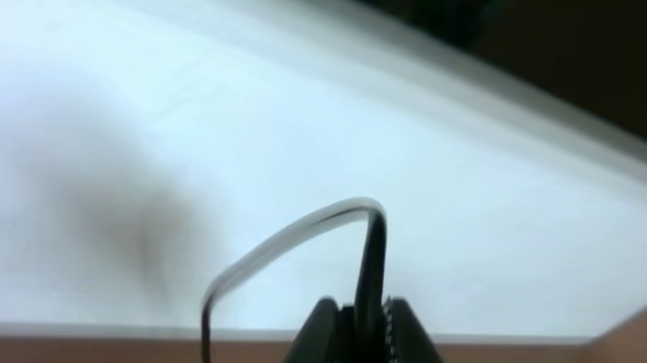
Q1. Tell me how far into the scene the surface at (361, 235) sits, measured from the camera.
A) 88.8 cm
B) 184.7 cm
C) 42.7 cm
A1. C

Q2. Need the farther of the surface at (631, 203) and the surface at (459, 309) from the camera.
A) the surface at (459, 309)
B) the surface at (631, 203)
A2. A

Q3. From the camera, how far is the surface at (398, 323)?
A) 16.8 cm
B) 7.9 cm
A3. B

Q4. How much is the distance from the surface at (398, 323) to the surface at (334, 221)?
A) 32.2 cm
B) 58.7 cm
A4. A

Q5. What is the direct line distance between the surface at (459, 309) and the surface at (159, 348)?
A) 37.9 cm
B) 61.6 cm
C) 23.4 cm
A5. A

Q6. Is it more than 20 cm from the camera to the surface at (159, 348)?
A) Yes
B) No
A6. A

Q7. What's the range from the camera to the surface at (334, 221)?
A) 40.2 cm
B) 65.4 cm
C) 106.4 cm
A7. A

